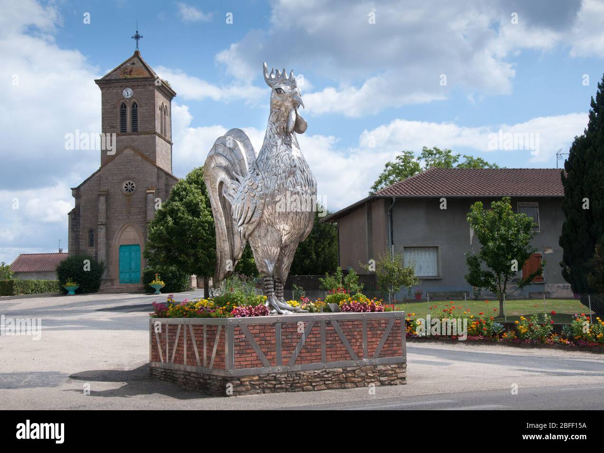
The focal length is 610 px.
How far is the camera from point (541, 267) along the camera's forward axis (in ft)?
74.9

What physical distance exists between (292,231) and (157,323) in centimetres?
349

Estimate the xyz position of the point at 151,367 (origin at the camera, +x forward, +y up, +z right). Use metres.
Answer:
(12.52, -2.89, -3.09)

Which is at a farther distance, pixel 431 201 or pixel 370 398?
pixel 431 201

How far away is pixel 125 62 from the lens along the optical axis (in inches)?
2197

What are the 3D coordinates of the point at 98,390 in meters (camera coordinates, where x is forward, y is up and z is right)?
(11.08, -2.98, -3.71)

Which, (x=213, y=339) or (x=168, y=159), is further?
(x=168, y=159)

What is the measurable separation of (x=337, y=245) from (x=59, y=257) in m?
41.3

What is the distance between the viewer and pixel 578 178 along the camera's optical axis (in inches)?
883

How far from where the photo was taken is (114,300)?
3877 centimetres

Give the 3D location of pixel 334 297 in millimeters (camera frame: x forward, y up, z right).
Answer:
(11907, -1394, 632)

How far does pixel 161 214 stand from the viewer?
113ft

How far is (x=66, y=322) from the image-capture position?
25.3 meters

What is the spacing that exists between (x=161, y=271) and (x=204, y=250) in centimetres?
1183

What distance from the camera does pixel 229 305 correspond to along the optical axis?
10.6 m

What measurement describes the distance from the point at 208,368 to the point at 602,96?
18816mm

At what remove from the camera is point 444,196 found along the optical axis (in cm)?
3090

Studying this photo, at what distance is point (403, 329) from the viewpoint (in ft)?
38.1

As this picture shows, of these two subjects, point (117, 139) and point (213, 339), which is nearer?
point (213, 339)

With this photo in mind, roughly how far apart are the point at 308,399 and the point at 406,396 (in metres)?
1.67

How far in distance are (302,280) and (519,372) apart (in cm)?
1642
